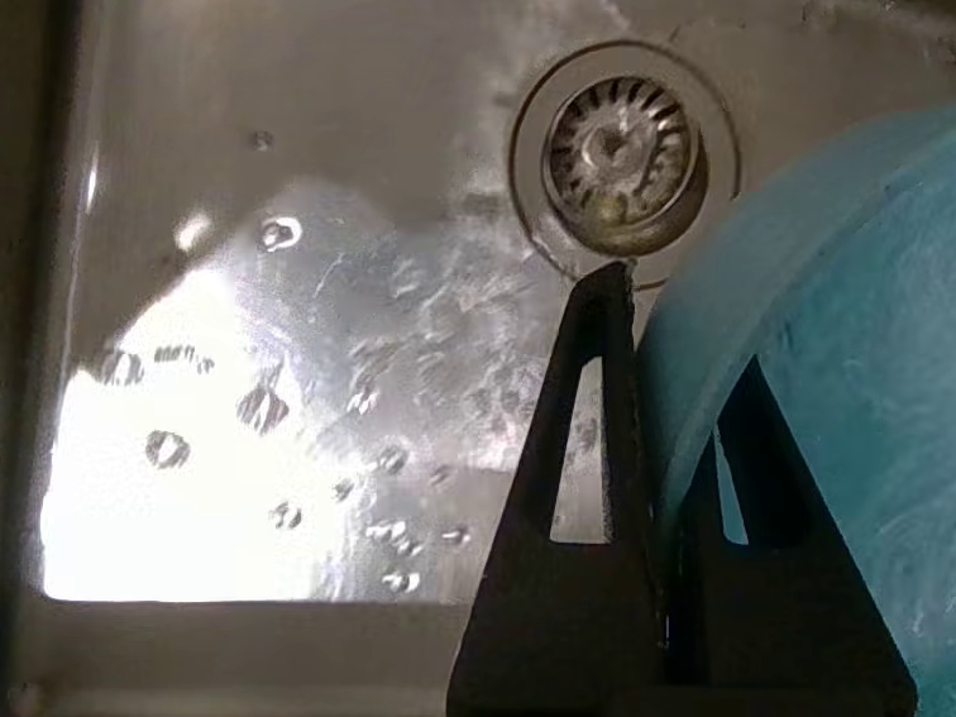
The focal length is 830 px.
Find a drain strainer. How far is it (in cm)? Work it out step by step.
Pixel: (624, 157)
Edges: (543, 249), (693, 72)
Size in pixels = sqrt((693 - 543)^2 + (249 - 72)^2) = 232 px
True size: about 10.8 cm
Depth = focal length * true size / size in pixels = 830 * 10.8 / 232 = 38.6 cm
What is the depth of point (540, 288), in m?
0.369
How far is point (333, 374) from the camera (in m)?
0.343
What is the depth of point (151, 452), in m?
0.324
